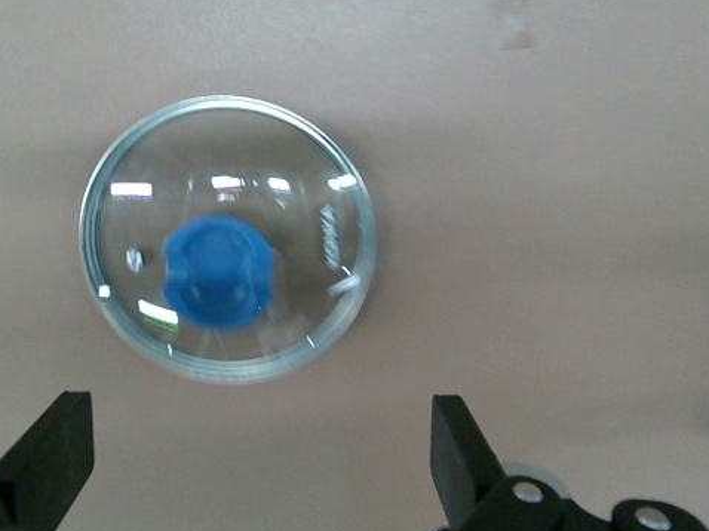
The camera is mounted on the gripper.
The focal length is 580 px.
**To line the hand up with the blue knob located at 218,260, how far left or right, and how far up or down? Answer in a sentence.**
Along its own axes, the gripper should go toward the blue knob located at 218,260 by 3.3 cm to the left and 1.3 cm up.

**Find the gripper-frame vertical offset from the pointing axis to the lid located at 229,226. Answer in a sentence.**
In the end effector's frame, the vertical correction needed to align with the lid located at 229,226 is 3.0 cm up.

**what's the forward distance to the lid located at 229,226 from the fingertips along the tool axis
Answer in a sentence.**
Counting only the direction the gripper points, the lid located at 229,226 is ahead of the jaw tips by 14.1 cm.

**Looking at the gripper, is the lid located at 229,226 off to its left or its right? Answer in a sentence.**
To reach the lid located at 229,226, the hand has to go left.

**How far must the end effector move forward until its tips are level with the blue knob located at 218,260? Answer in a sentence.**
The fingertips would draw even with the blue knob located at 218,260 after a forward move of 13.8 cm.

